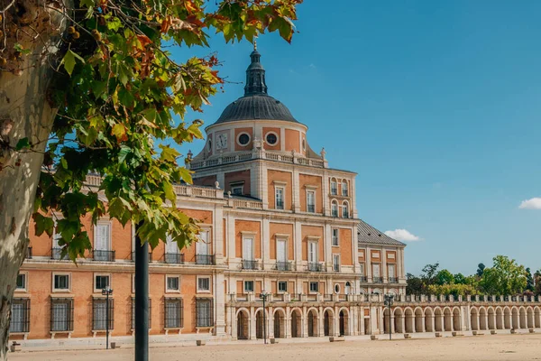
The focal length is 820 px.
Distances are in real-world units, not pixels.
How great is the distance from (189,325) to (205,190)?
9032 mm

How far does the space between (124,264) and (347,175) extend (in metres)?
24.6

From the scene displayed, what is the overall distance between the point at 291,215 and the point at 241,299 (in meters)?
8.57

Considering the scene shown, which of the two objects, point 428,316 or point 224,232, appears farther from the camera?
point 428,316

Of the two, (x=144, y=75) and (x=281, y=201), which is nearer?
(x=144, y=75)

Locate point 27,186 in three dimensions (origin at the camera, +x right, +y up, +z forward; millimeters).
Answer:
(-1665, -40, 5625)

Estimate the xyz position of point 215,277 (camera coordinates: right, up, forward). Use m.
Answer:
(-3.74, -6.65, 56.31)

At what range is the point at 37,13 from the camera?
556 cm

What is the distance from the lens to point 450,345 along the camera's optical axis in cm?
5219

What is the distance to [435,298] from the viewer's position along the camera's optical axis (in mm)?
76812

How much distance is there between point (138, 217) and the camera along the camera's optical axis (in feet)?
22.5

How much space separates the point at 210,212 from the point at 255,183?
23.4 feet

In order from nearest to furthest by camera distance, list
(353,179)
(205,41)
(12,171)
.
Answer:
1. (12,171)
2. (205,41)
3. (353,179)

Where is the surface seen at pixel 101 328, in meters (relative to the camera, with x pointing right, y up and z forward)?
(-10.12, -8.82, 49.16)

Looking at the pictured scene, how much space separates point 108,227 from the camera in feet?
165

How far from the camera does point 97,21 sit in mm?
6270

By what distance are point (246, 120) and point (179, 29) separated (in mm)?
59267

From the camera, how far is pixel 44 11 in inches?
220

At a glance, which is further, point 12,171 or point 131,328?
point 131,328

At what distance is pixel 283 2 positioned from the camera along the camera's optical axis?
660 cm

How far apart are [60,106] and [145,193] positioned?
1.16m

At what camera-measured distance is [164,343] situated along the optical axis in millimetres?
51156

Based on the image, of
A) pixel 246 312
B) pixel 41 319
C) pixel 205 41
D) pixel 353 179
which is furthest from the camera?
pixel 353 179
